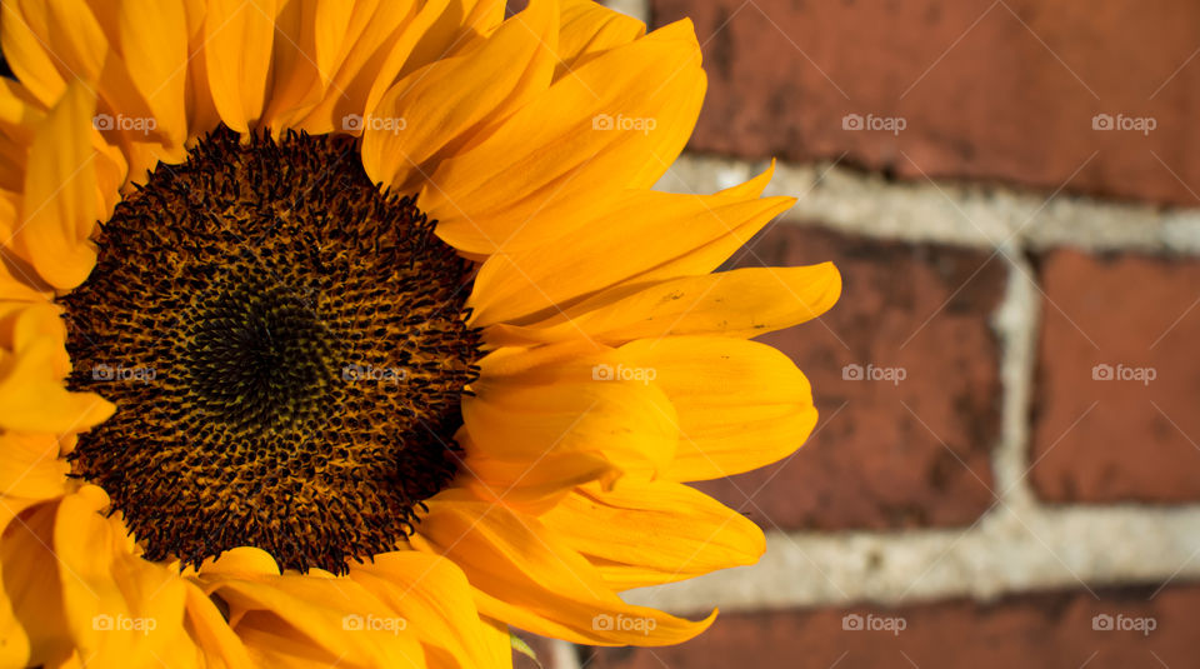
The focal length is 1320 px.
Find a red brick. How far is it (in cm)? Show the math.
Pixel: (886, 419)
Endpoints: (859, 527), (914, 246)
Size in pixels = √((914 − 859)² + (527 − 246)²) = 286 px
True size ≈ 6.6 cm
Distance from the camera = focal length × true size ÷ size in pixels = 1320 × 6.6 ÷ 286 = 30.5 cm
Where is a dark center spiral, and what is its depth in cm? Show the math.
Pixel: (271, 357)
Endpoints: (264, 139), (283, 567)
Size in pixels = √((283 − 264)² + (567 − 139)²) = 428 px
True size ≈ 7.0 cm
Distance from the camera = focal length × true size ÷ size in pixels = 1320 × 7.0 ÷ 428 = 21.6 cm
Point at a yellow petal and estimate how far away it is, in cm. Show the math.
Pixel: (693, 308)
Endpoints: (488, 335), (840, 288)
Size in pixels = √((840 − 488)² + (335 − 288)²) = 355 px
True size ≈ 5.7 cm
Distance from the camera = focal length × true size ÷ size in pixels = 1320 × 5.7 ÷ 355 = 21.2 cm
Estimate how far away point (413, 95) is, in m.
0.205
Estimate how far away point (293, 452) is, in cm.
21.7
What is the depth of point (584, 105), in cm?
20.6
